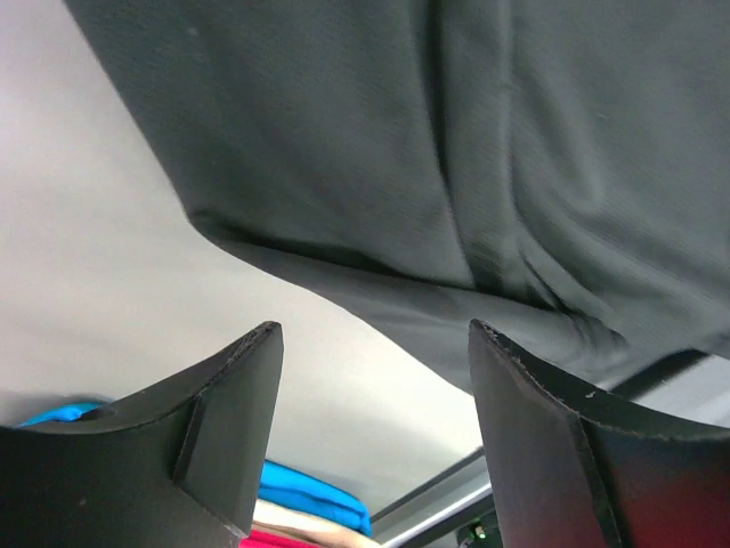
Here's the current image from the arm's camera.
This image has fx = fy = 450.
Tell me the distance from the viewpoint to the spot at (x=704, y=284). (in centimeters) It's roughly 19cm from the lens.
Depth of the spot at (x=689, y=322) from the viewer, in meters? 0.20m, roughly.
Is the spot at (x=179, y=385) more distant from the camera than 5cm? Yes.
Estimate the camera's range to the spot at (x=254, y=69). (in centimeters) Roughly 12cm.
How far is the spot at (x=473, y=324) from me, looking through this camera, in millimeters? Approximately 145mm.
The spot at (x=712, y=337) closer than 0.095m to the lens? No.
